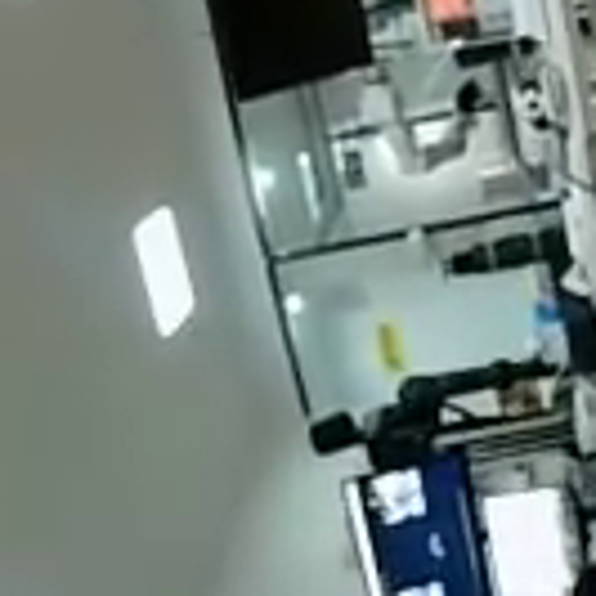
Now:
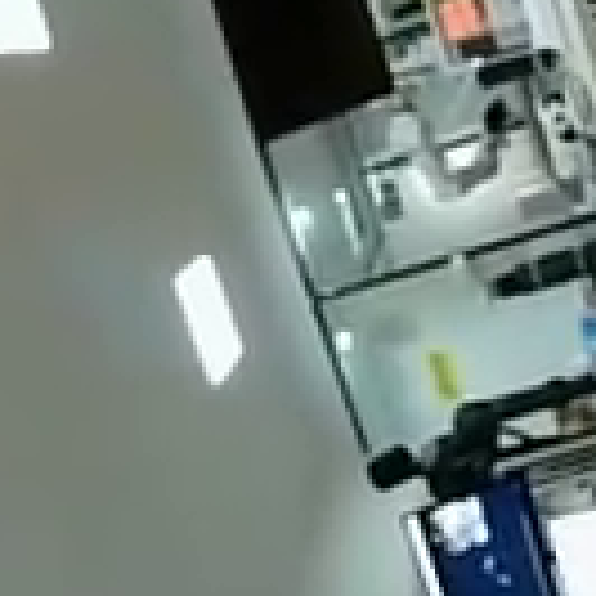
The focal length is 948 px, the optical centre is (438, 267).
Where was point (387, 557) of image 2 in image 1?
[322, 522]
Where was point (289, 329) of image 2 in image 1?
[241, 288]
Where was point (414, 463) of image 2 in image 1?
[356, 431]
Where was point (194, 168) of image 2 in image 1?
[164, 121]
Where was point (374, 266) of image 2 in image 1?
[330, 233]
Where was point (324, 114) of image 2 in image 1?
[298, 79]
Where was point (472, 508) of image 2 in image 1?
[411, 480]
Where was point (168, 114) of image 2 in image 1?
[143, 64]
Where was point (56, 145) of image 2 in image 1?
[31, 85]
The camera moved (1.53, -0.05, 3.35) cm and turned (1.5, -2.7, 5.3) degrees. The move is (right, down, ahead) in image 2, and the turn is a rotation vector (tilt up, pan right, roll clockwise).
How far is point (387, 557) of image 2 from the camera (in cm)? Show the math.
Same point in image 1: (322, 522)
Lens distortion: too large to triangulate
Estimated depth ≈ 501.4 cm
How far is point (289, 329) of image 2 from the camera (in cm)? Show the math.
Same point in image 1: (241, 288)
Lens distortion: small
Without the rotation = (241, 288) rotated by (-1.5, 2.7, -5.3) degrees = (291, 328)
Shift in x = 291 − 289 = 2 px, too small to triangulate
Estimated depth ≈ 600.8 cm
